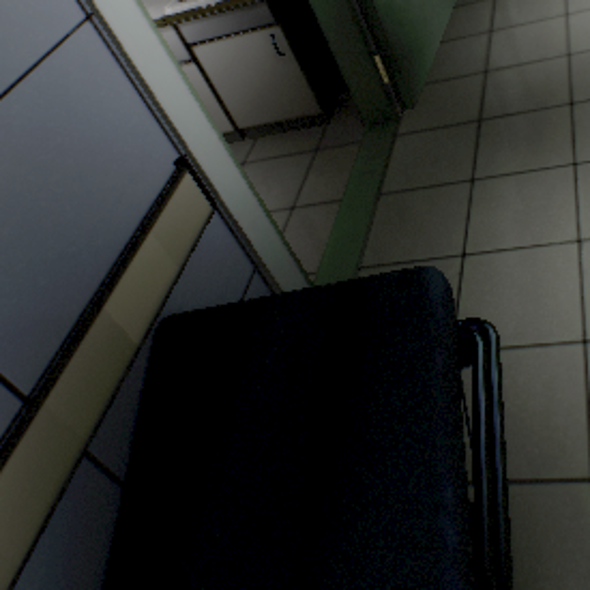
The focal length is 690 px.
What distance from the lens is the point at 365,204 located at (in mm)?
3429

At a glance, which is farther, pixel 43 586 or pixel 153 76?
pixel 153 76

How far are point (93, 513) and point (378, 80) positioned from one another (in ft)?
8.61

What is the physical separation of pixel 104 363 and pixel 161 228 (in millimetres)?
388

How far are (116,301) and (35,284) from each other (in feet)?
0.65

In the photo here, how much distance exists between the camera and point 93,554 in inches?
71.2

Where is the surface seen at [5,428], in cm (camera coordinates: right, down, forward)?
(-56, 24, 161)

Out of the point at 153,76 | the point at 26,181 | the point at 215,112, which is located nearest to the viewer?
the point at 26,181

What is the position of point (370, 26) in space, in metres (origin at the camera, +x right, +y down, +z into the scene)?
(0.39, -1.44, 3.47)

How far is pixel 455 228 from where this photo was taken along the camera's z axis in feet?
10.1

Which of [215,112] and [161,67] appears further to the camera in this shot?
[215,112]

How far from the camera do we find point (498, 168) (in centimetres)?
321

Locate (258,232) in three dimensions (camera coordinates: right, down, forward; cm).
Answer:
(-11, -23, 242)

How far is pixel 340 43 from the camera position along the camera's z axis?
3532 mm

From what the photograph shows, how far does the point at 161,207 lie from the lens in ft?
6.44

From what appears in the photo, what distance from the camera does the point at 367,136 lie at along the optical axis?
12.6 ft

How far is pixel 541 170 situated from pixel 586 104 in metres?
0.54

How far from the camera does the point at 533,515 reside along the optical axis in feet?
7.01

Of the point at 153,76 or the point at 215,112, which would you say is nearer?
the point at 153,76

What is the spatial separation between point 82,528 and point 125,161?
87 cm

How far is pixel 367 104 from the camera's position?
12.4ft

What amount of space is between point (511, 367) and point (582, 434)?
0.36 meters

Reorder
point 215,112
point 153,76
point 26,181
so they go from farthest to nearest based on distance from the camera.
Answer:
point 215,112 > point 153,76 > point 26,181
